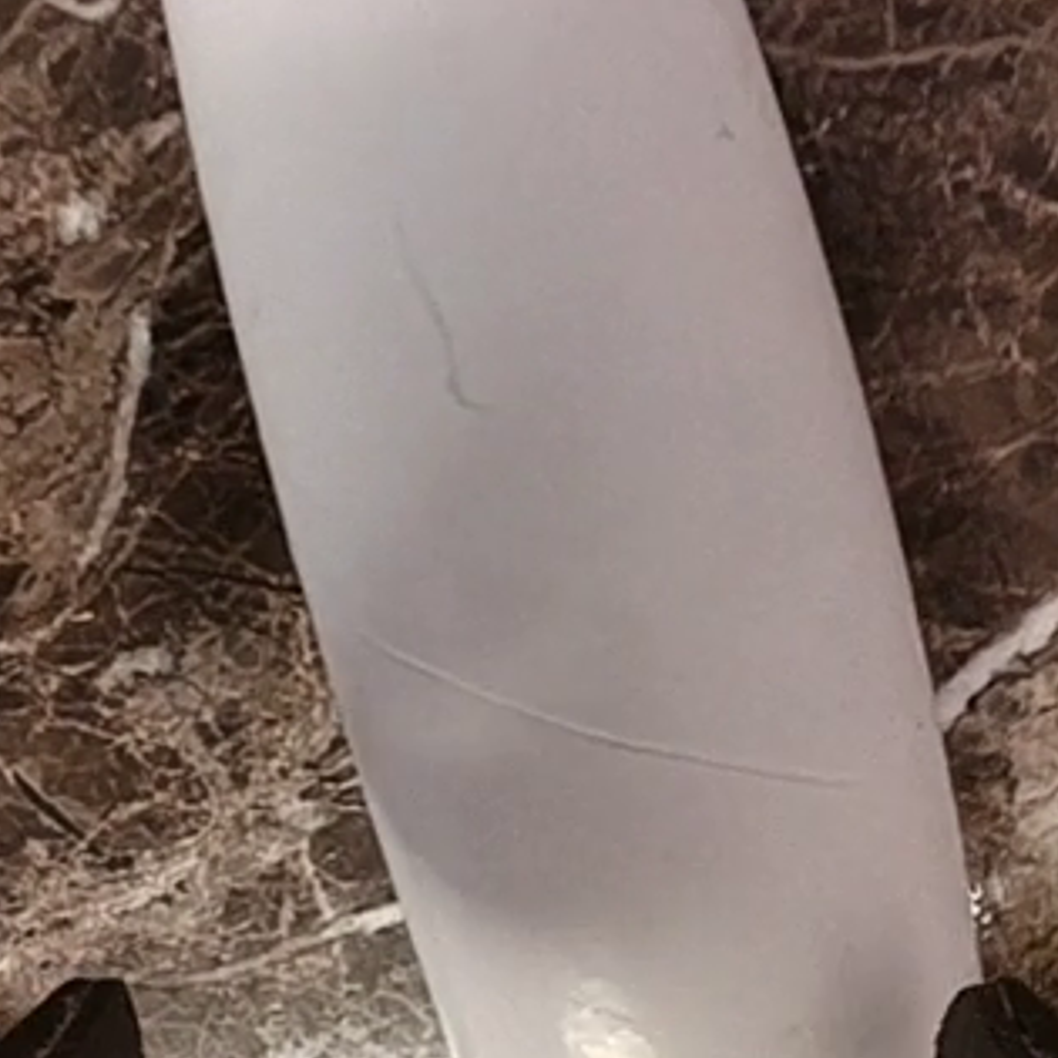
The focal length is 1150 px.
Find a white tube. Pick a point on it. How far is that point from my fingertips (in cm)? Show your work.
Where the fingertips would meet: at (540, 1052), depth ≈ 9.4 cm
White tube: at (586, 498), depth ≈ 10.3 cm
Ahead = object depth - fingertip depth = 10.3 - 9.4 = 0.9 cm
Right of the fingertips ≈ 0.4 cm
Down from the fingertips ≈ -4.9 cm
Straight-line distance = √(ahead² + right² + down²) = √(0.9² + 0.4² + (-4.9)²) = 5.0 cm
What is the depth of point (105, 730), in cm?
17.6
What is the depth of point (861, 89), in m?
0.15
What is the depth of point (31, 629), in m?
0.18
